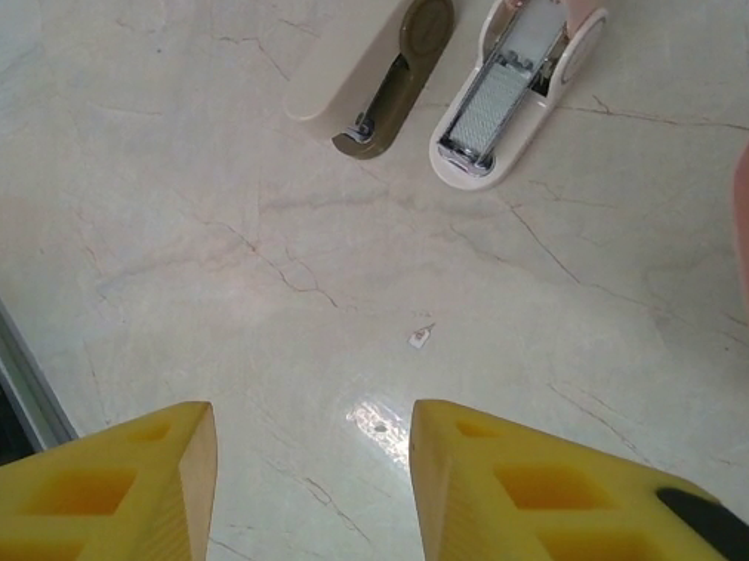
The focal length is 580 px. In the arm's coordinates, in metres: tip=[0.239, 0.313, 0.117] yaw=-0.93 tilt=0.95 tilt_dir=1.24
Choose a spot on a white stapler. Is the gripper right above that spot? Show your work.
White stapler: at (508, 99)
Where the gripper would land: (530, 404)
Gap right in the image ≈ 0.009 m, ignoring height (the point only appears left of the landing spot because of the viewpoint)
Gap up in the image ≈ 0.091 m
Image right, in the arm's axes = (cos(yaw), sin(yaw)) = (cos(-0.93), sin(-0.93)) = (0.598, -0.802)
Image up, in the arm's axes = (-sin(yaw), cos(yaw)) = (0.802, 0.598)
Move = gap right * image right + gap up * image up = 0.009 * (0.598, -0.802) + 0.091 * (0.802, 0.598) = (0.078, 0.047) m
Target = tip + move = (0.239, 0.313) + (0.078, 0.047) = (0.317, 0.360) m
Distance to move = sqrt(0.078^2 + 0.047^2) = 0.091 m
Lined up (within 0.02 m)? 0.091 >= 0.02, so no
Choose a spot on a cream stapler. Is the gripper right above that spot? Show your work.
Cream stapler: at (370, 55)
Where the gripper would land: (530, 404)
Gap right in the image ≈ -0.029 m
Gap up in the image ≈ 0.112 m
Image right, in the arm's axes = (cos(yaw), sin(yaw)) = (cos(-0.93), sin(-0.93)) = (0.598, -0.802)
Image up, in the arm's axes = (-sin(yaw), cos(yaw)) = (0.802, 0.598)
Move = gap right * image right + gap up * image up = -0.029 * (0.598, -0.802) + 0.112 * (0.802, 0.598) = (0.072, 0.090) m
Target = tip + move = (0.239, 0.313) + (0.072, 0.090) = (0.311, 0.403) m
Distance to move = sqrt(0.072^2 + 0.090^2) = 0.115 m
Lined up (within 0.02 m)? 0.115 >= 0.02, so no
